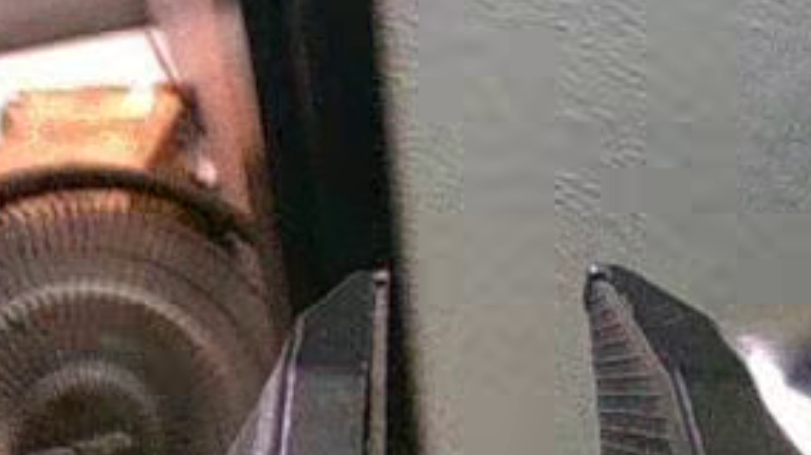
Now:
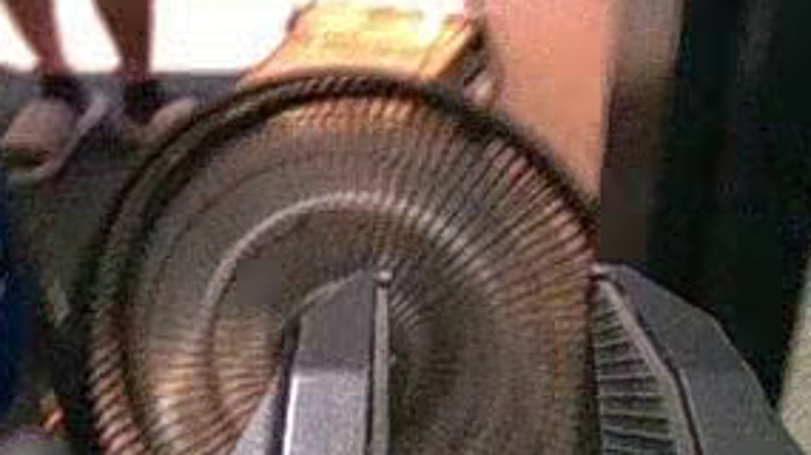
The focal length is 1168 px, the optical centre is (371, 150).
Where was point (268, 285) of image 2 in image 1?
out of view
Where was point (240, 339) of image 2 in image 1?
out of view
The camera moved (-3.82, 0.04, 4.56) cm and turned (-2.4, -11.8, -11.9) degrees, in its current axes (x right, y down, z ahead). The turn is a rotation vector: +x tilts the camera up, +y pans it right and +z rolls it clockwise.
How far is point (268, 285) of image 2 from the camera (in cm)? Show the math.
Match in image 1: out of view, so can't triangulate
Estimated depth ≈ 69.4 cm
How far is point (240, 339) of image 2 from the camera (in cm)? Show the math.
Match in image 1: out of view, so can't triangulate
Estimated depth ≈ 69.7 cm
